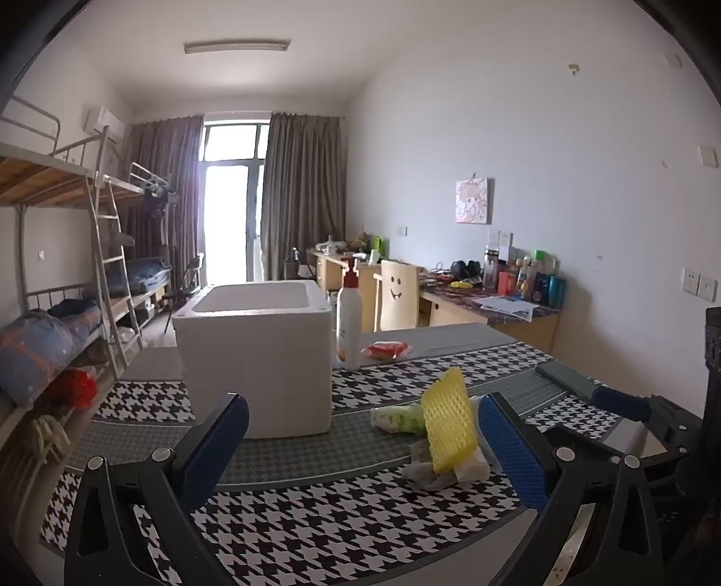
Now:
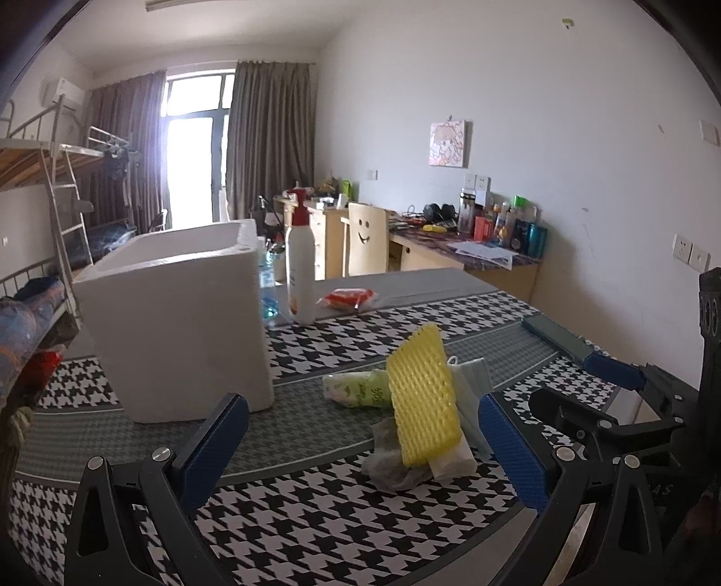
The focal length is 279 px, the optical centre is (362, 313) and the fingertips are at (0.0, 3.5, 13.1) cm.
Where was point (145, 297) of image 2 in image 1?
[237, 338]
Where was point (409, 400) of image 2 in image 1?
[439, 423]
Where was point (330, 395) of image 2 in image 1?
[376, 423]
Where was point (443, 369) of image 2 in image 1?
[465, 399]
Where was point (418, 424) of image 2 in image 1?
[446, 439]
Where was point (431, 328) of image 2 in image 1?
[456, 370]
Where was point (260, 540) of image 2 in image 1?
[321, 526]
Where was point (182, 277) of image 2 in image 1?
[268, 326]
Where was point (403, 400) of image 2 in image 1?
[434, 424]
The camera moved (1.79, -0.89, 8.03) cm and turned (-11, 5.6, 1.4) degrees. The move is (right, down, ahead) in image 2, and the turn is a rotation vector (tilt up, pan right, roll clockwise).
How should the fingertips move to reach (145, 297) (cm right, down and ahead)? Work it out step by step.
Match in image 1: (237, 338)
Lens distortion: too large to triangulate
Depth ~ 15.5 cm
Right of the camera ~ -15.6 cm
Down from the camera ~ -1.2 cm
Offset = (right, down, depth) - fingertips = (-15.6, -1.2, 15.5) - (0.0, 3.5, 13.1) = (-15.6, -4.7, 2.4) cm
Between the fingers? no
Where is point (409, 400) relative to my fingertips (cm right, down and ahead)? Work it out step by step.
Match in image 1: (439, 423)
Lens distortion: too large to triangulate
Depth ~ 20.3 cm
Right of the camera ~ 3.6 cm
Down from the camera ~ 6.6 cm
Offset = (right, down, depth) - fingertips = (3.6, 6.6, 20.3) - (0.0, 3.5, 13.1) = (3.6, 3.1, 7.2) cm
Between the fingers? no
